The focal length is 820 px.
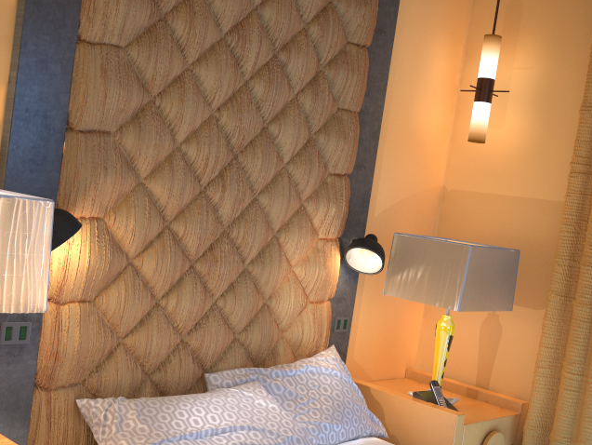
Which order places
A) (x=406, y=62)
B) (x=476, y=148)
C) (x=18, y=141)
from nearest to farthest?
1. (x=18, y=141)
2. (x=406, y=62)
3. (x=476, y=148)

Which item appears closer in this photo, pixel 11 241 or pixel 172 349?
pixel 11 241

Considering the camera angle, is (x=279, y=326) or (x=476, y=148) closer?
(x=279, y=326)

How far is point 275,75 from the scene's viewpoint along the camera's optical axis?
335 cm

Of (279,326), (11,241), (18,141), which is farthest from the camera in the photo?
(279,326)

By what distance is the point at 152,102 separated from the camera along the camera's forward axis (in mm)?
2951

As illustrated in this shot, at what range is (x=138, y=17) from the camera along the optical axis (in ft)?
9.28

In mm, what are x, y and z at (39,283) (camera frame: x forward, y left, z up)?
(2121, 667, -158)

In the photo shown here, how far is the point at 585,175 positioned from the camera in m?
3.84

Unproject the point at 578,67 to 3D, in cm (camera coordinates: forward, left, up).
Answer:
(409, -138, 75)

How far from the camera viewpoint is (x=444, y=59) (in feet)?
14.4

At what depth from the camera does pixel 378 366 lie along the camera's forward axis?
14.1 feet

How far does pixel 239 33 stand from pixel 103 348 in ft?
4.24

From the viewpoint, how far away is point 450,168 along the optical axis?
4522mm

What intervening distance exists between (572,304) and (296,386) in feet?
4.57

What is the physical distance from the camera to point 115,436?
270 cm

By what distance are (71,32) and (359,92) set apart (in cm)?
147

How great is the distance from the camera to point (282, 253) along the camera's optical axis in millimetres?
3528

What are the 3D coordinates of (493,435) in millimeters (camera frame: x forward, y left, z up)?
(3797, -914, -982)

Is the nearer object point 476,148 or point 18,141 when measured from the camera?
point 18,141

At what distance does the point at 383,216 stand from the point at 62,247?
1.89m

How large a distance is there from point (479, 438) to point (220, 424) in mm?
1423

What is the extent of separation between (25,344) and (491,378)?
8.19 feet
